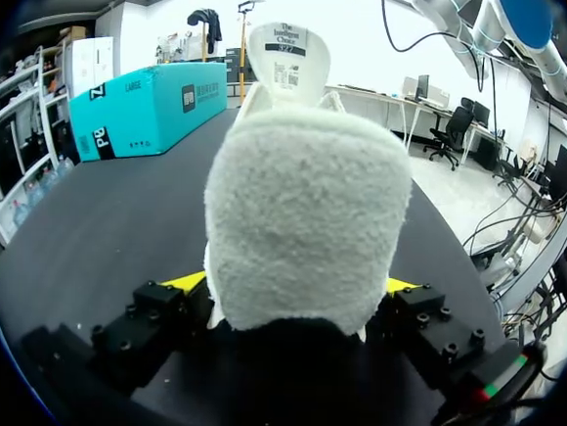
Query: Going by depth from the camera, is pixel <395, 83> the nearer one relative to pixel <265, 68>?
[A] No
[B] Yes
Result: A
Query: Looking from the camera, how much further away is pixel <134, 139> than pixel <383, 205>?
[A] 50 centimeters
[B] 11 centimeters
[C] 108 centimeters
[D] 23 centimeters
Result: D
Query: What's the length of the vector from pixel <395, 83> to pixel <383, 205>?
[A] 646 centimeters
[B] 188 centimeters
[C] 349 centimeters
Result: C
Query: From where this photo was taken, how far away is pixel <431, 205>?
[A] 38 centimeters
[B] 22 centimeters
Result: B
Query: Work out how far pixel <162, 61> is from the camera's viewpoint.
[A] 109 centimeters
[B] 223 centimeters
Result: B
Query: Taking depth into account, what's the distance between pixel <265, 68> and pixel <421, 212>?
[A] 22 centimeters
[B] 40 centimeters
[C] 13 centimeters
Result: A
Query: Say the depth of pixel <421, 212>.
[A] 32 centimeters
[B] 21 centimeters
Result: B
